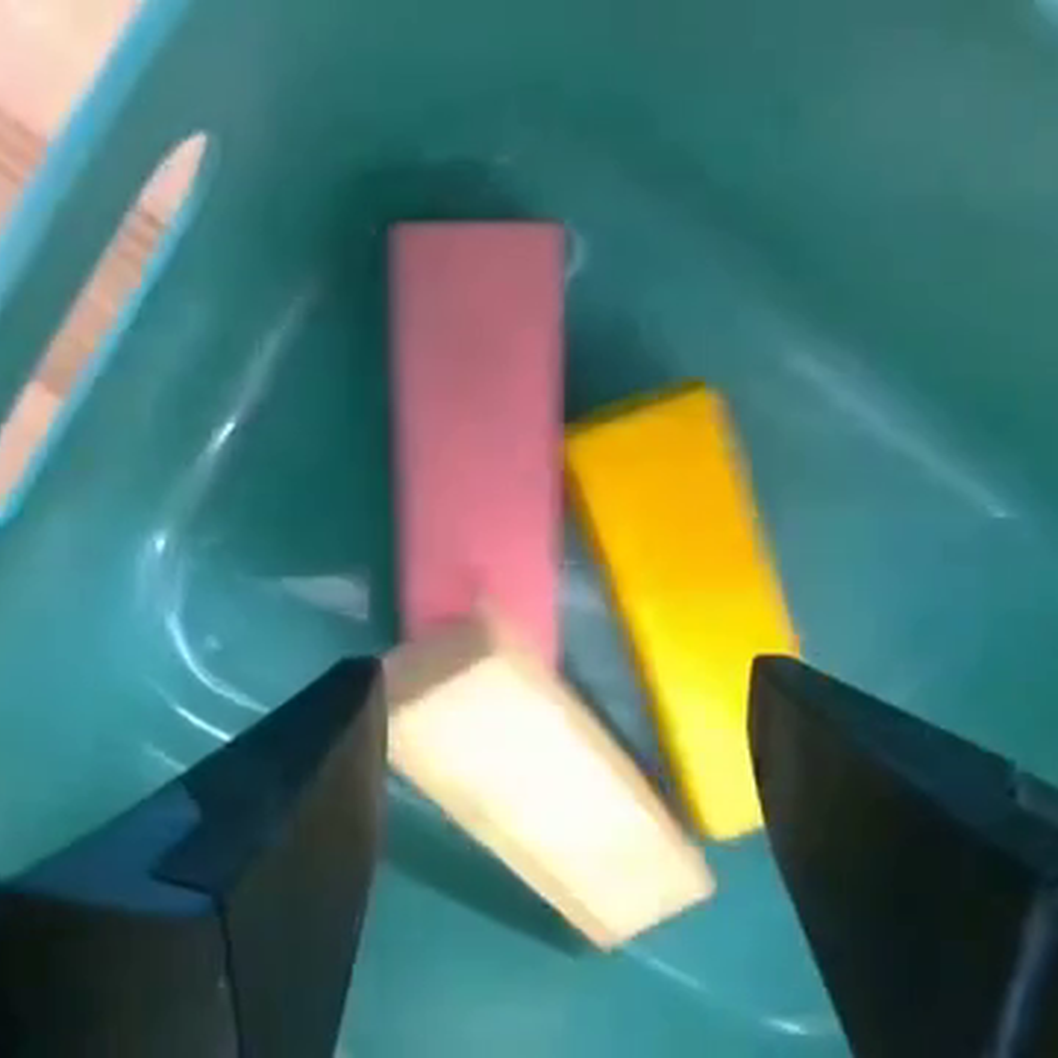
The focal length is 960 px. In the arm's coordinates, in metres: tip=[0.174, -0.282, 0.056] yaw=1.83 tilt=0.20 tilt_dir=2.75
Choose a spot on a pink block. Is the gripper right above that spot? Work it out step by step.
Pink block: at (477, 404)
Spot straight below the gripper: (539, 621)
Error right in the image ≈ -0.008 m
Error up in the image ≈ 0.031 m
Image right, in the arm's axes = (cos(yaw), sin(yaw)) = (cos(1.83), sin(1.83)) = (-0.256, 0.967)
Image up, in the arm's axes = (-sin(yaw), cos(yaw)) = (-0.967, -0.256)
Move = error right × image right + error up × image up = -0.008 × (-0.256, 0.967) + 0.031 × (-0.967, -0.256) = (-0.028, -0.016) m
Goal = tip + move = (0.174, -0.282) + (-0.028, -0.016) = (0.146, -0.298) m
Distance to move = √((-0.028)² + (-0.016)²) = 0.032 m
Lined up (within 0.02 m)? 0.032 ≥ 0.02, so no
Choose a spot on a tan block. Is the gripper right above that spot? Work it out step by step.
Tan block: at (539, 780)
Spot straight below the gripper: (539, 621)
Error right in the image ≈ -0.001 m
Error up in the image ≈ -0.023 m
Image right, in the arm's axes = (cos(yaw), sin(yaw)) = (cos(1.83), sin(1.83)) = (-0.256, 0.967)
Image up, in the arm's axes = (-sin(yaw), cos(yaw)) = (-0.967, -0.256)
Move = error right × image right + error up × image up = -0.001 × (-0.256, 0.967) + (-0.023) × (-0.967, -0.256) = (0.022, 0.005) m
Goal = tip + move = (0.174, -0.282) + (0.022, 0.005) = (0.196, -0.277) m
Distance to move = √(0.022² + 0.005²) = 0.023 m
Lined up (within 0.02 m)? 0.023 ≥ 0.02, so no
